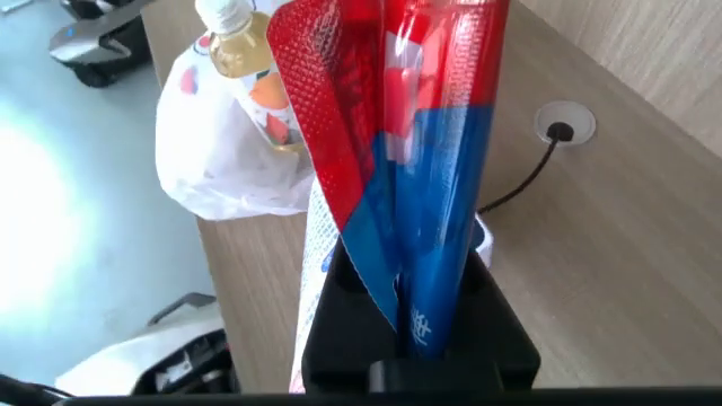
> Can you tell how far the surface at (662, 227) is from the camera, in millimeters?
Approximately 305 mm.
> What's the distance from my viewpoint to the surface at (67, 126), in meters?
Approximately 1.601 m.
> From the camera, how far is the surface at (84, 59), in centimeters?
Approximately 156.1 cm.
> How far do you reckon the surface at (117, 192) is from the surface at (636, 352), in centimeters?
Approximately 157.9 cm.
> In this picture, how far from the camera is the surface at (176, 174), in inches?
Approximately 13.4 in.
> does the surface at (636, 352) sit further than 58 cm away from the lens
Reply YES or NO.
NO.
